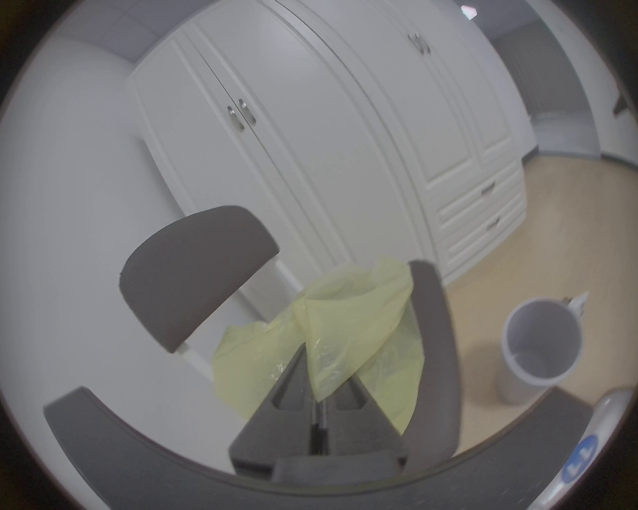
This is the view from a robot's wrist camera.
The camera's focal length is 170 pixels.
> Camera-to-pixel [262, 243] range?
~45.8cm.
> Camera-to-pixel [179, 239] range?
~29.9cm.
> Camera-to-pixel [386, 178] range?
~55.3cm.
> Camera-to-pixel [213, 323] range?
~67.7cm.
